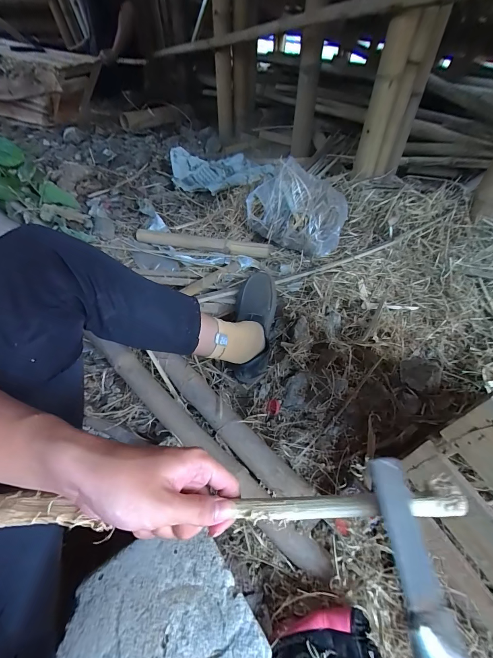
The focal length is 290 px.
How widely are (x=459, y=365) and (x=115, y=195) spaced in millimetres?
1327

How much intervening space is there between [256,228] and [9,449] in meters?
0.883

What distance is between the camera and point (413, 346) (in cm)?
74.6

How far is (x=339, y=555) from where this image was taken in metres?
0.425

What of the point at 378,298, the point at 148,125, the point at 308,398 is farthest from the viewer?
the point at 148,125

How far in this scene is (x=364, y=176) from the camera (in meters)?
1.123

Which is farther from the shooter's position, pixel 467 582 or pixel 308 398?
pixel 308 398

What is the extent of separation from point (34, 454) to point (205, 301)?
0.554 meters

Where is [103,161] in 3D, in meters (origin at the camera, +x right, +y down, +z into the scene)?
(-0.683, -0.802, 1.396)

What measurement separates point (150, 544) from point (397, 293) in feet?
2.678

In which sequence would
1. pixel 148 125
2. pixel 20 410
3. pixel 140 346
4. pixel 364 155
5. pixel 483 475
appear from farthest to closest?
pixel 148 125, pixel 364 155, pixel 140 346, pixel 483 475, pixel 20 410

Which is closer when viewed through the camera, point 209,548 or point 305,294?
point 209,548

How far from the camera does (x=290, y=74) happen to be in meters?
2.149

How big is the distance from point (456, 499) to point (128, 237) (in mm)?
1059

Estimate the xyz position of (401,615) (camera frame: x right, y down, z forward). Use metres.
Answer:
(0.215, 0.397, 0.406)

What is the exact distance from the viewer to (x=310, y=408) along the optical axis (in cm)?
64.2

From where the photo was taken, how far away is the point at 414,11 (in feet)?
2.594

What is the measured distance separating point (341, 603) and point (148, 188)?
142.7 centimetres

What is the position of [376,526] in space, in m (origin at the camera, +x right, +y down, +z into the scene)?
(0.207, 0.312, 0.463)

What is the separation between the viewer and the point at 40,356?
13.35 inches

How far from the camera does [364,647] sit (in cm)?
35.3

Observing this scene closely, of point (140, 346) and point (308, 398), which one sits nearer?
point (140, 346)

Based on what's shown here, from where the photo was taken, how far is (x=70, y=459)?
0.695 feet
